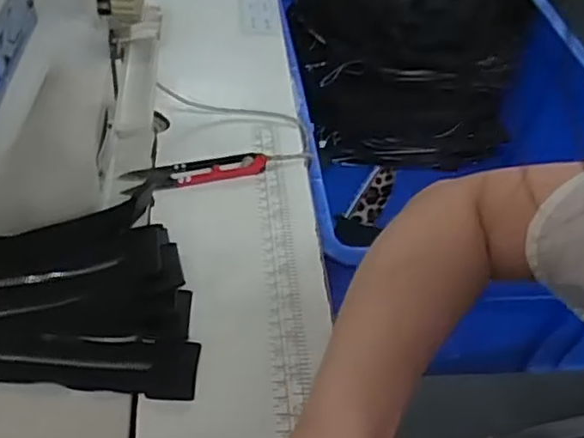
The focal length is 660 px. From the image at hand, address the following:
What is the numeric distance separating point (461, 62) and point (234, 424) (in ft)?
1.982

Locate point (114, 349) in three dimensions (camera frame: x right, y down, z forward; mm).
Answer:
(-99, 73, 365)

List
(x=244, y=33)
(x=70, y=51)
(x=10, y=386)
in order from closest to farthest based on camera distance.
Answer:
(x=10, y=386), (x=70, y=51), (x=244, y=33)

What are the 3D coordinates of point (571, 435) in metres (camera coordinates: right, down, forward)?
(0.455, 0.353, 1.079)

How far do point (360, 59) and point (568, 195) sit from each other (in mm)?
486

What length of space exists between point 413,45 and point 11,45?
0.596m

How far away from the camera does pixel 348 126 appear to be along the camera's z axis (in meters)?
0.843

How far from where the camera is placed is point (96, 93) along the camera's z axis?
508 mm

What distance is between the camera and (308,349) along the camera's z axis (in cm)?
37.8

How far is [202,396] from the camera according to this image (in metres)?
0.351

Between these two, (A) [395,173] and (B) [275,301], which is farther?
(A) [395,173]

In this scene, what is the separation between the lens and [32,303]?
376mm

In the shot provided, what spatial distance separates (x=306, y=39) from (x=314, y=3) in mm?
42

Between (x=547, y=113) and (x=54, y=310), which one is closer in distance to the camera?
(x=54, y=310)

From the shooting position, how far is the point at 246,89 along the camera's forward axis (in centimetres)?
67.3

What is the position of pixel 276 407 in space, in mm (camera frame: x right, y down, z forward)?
(-9, 101, 353)

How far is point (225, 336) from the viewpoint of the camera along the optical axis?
0.377m

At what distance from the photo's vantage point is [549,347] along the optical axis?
0.658 metres

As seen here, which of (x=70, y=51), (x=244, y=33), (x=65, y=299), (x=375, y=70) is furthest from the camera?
(x=375, y=70)

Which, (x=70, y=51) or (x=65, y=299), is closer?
(x=65, y=299)

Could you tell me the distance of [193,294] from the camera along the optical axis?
397 mm

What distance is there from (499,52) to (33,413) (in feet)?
2.281

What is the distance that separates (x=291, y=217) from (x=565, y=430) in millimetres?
838
